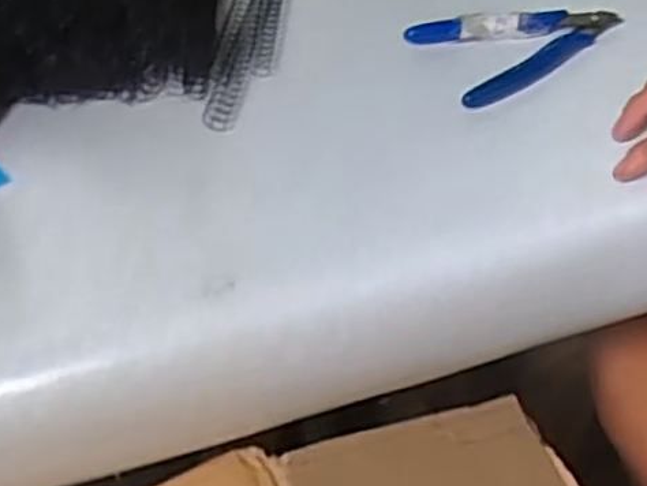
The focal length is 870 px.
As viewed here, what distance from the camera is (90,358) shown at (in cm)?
38.1

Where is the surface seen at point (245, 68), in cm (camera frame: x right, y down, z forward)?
(-4.1, -9.5, 48.1)

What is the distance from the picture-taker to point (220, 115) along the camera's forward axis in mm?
461

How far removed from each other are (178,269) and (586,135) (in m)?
0.204

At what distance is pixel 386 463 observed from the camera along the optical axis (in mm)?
496

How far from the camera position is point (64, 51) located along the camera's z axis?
0.456 m

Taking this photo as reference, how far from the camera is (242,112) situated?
463 millimetres

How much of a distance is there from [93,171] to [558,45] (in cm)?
24.8

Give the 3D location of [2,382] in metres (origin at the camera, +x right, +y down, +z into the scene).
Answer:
(-0.119, 0.051, 0.379)

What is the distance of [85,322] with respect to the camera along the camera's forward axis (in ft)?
1.281

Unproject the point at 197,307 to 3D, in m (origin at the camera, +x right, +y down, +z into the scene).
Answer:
(-0.049, 0.025, 0.385)

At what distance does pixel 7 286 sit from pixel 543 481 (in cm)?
31.5

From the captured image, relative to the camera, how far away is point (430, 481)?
1.636 ft

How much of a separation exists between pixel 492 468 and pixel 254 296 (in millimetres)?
214

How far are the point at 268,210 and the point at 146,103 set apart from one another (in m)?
0.101

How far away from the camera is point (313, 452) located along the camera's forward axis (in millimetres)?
483

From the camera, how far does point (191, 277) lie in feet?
1.291
